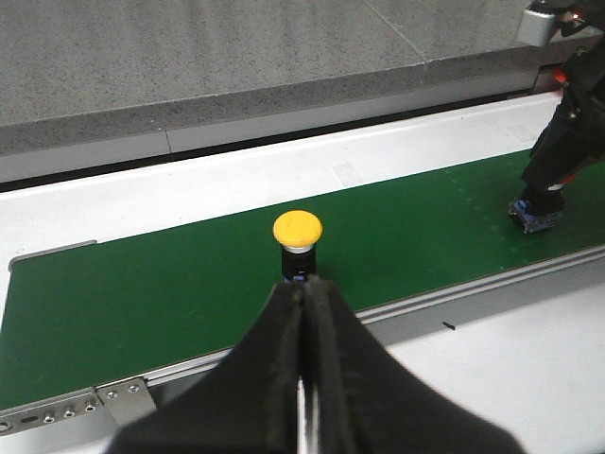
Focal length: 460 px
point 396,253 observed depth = 0.43 meters
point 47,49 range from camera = 0.69 meters
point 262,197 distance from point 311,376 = 0.49 meters
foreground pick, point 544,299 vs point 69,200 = point 544,299
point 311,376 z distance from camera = 0.10 meters
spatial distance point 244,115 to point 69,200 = 0.25 meters
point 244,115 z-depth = 0.63 meters
